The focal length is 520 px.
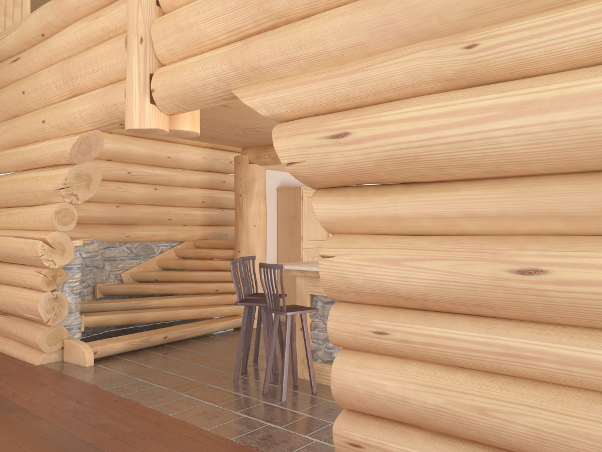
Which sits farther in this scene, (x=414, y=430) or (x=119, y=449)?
(x=119, y=449)

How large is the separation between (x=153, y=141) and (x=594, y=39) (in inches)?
299

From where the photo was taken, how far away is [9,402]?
4965 mm

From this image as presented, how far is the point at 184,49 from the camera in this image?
4629mm

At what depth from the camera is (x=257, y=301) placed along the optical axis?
5.79 m

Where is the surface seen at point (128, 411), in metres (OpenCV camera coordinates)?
(-1.57, 1.68, 4.73)

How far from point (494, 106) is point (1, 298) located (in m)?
6.88

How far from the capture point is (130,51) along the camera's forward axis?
4.89 m

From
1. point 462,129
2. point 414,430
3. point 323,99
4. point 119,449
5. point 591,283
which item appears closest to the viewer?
point 591,283

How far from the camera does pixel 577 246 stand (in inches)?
99.0

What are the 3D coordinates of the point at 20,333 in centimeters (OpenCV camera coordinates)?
(-362, 139, 672)

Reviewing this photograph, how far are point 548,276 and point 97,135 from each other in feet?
16.3

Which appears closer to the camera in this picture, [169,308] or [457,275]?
[457,275]

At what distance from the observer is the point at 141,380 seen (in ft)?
18.7

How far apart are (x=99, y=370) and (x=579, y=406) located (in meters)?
5.23

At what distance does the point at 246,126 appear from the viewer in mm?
6995

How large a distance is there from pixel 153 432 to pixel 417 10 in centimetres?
369

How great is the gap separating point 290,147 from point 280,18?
1.06 m

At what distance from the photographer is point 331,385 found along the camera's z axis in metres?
3.39

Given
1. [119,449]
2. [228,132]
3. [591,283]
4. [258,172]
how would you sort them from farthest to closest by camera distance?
[258,172] → [228,132] → [119,449] → [591,283]

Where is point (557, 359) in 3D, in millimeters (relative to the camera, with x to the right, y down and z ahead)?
(1244, 648, 2528)

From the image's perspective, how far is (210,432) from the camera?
4.26m

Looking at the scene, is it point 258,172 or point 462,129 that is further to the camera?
point 258,172
